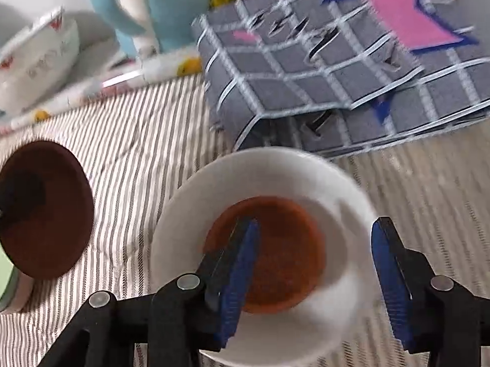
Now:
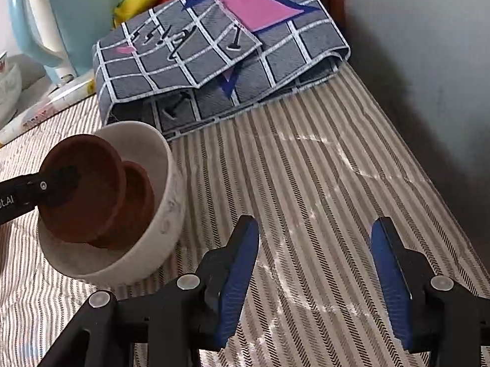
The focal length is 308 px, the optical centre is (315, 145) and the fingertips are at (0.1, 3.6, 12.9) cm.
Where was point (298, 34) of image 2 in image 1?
[463, 68]
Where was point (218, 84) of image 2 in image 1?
[370, 106]
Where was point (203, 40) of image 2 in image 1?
[349, 46]
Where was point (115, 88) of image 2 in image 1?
[258, 94]
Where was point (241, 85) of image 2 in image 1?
[396, 113]
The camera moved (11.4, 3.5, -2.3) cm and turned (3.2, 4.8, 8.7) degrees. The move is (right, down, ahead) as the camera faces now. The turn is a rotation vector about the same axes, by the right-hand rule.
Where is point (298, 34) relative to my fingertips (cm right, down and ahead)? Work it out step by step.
Match in image 1: (463, 68)
Lens distortion: too large to triangulate
Estimated depth ≈ 28.0 cm
Right of the camera ≈ -1.6 cm
Down from the camera ≈ -10.6 cm
Offset = (right, down, depth) − fingertips = (-1.6, -10.6, 28.0) − (0.1, 3.6, 12.9) = (-1.7, -14.2, 15.1) cm
Between the fingers? no
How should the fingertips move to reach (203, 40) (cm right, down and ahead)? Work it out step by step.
Match in image 1: (349, 46)
Lens distortion: too large to triangulate
Estimated depth ≈ 29.6 cm
Right of the camera ≈ -11.8 cm
Down from the camera ≈ -11.2 cm
Offset = (right, down, depth) − fingertips = (-11.8, -11.2, 29.6) − (0.1, 3.6, 12.9) = (-11.9, -14.8, 16.7) cm
Between the fingers? no
